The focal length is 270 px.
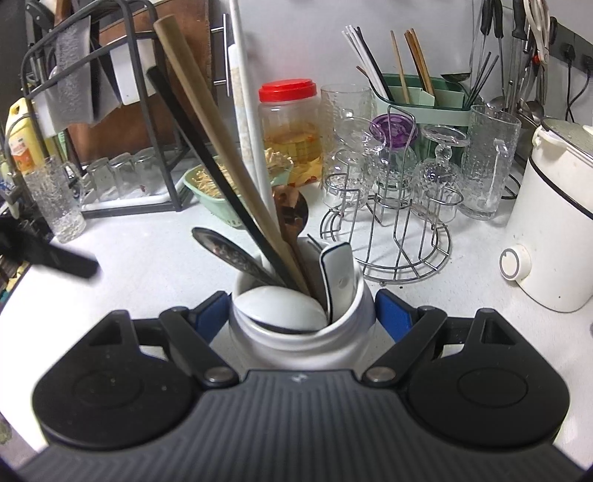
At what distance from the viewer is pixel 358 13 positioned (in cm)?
35.0

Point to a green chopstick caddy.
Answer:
[423,100]

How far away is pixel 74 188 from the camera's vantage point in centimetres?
41.2

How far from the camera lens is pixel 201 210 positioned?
0.422 m

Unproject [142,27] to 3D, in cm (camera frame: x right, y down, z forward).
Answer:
(-28.9, -36.8, 34.0)

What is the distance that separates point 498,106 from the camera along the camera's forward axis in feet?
1.223

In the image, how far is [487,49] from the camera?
318 mm

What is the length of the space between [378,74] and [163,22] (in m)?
0.347

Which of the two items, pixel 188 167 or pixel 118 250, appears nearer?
pixel 118 250

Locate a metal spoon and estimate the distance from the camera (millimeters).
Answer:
(226, 252), 115 millimeters

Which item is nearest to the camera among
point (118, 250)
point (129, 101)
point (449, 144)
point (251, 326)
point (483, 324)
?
point (483, 324)

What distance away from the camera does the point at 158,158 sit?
0.364 m

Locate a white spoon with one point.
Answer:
(278, 308)

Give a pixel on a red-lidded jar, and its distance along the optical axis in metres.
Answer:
(289, 122), 0.398 metres

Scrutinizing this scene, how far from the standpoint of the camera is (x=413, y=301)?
0.260 metres

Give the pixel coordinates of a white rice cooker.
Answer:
(556, 223)

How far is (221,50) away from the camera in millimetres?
378

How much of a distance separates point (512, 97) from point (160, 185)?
663mm

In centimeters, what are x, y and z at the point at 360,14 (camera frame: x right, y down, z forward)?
(10.2, -35.9, 35.0)

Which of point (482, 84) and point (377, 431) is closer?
point (377, 431)

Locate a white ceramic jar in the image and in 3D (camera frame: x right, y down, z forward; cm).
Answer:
(297,334), at (-0.1, 4.2, 10.3)

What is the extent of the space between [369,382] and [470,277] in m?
0.285

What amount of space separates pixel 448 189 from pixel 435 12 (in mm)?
337
